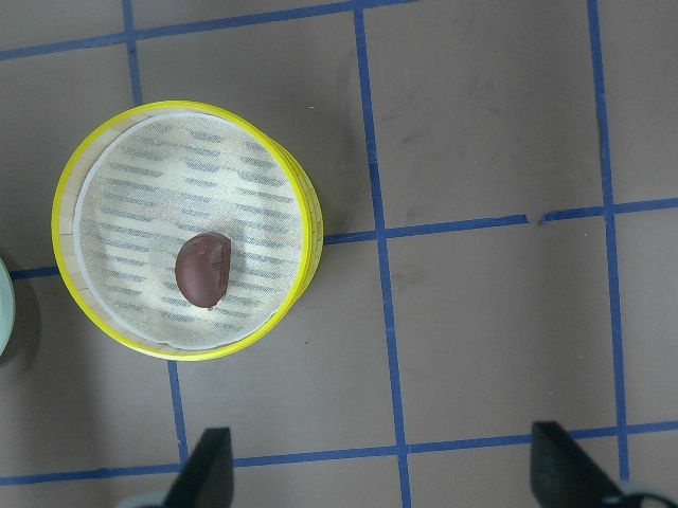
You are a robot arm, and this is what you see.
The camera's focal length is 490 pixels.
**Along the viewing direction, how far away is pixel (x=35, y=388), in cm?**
55.5 centimetres

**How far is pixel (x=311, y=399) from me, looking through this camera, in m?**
0.542 metres

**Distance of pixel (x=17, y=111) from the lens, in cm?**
53.0 centimetres

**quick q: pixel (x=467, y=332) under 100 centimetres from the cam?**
yes

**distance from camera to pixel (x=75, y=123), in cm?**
52.8 centimetres

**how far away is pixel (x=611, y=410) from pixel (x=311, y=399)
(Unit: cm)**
32.5 centimetres

